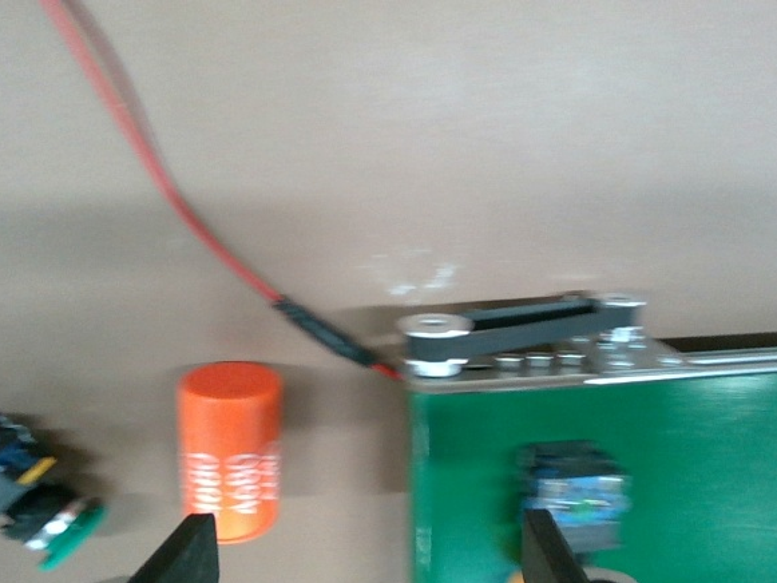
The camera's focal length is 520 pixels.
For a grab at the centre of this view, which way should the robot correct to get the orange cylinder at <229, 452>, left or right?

left

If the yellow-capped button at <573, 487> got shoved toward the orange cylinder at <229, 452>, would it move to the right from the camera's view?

no

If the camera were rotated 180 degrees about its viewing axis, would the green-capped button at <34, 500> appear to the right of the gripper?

yes

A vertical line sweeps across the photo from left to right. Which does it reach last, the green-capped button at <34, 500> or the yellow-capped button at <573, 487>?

the yellow-capped button

